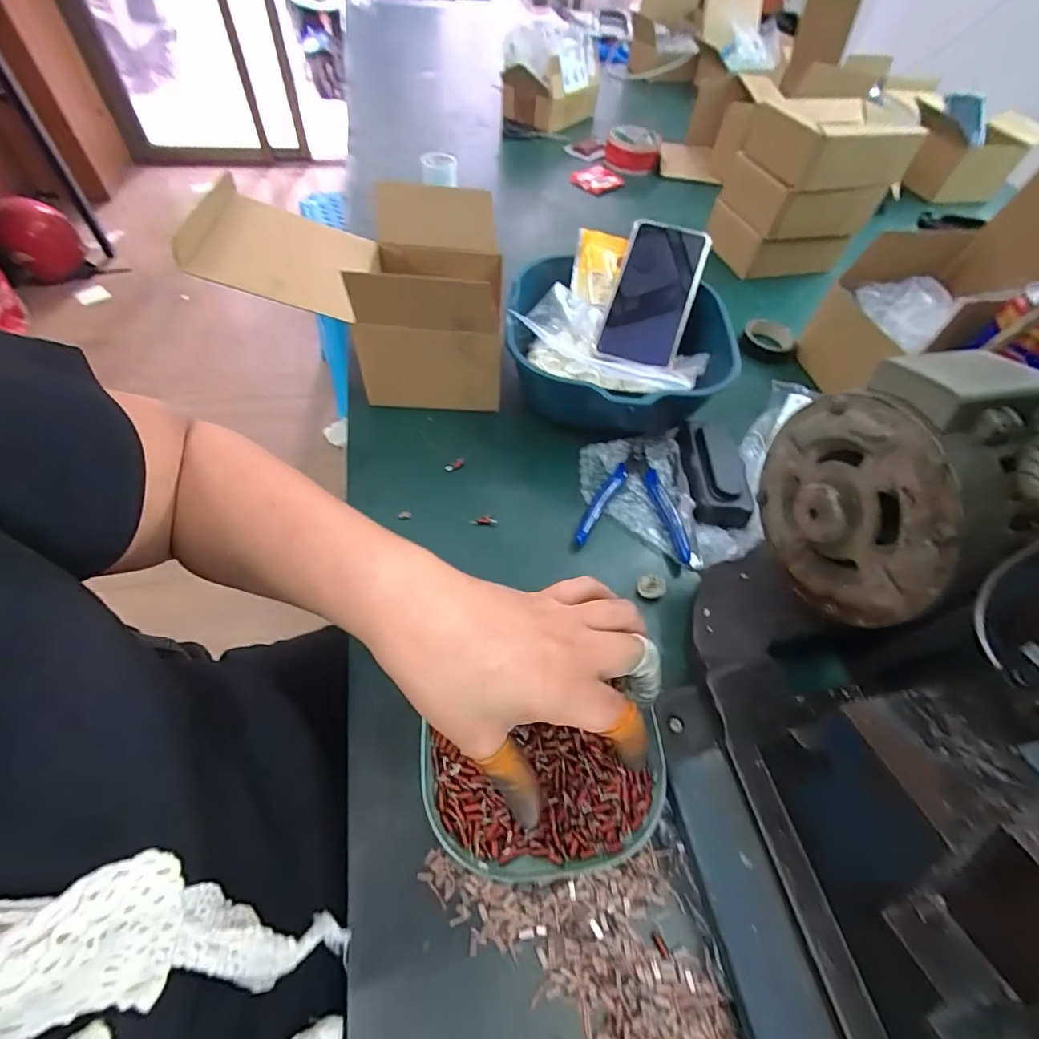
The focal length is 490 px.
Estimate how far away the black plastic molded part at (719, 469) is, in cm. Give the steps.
Edge pixels: (703, 422), (729, 529)
True span ≈ 9.4 cm
Span in the image = sqrt((729 - 703)^2 + (529 - 422)^2) = 110 px
Distance from the camera = focal length * true span / span in the image = 490 * 9.4 / 110 = 41.9 cm
